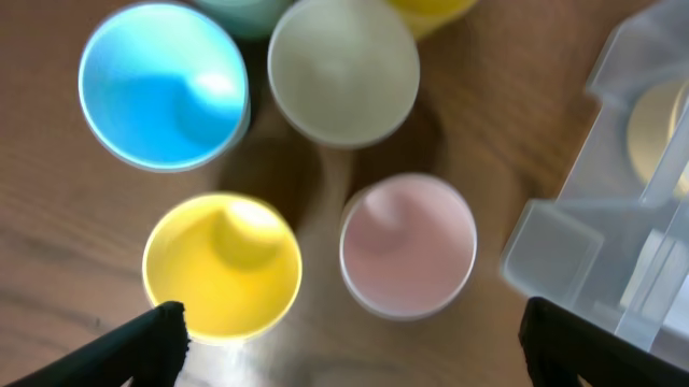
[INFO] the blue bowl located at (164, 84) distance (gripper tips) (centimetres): 20.1
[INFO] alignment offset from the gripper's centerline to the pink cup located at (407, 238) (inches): 1.8 to the right, 2.9 down
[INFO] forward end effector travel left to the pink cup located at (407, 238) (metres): 0.153
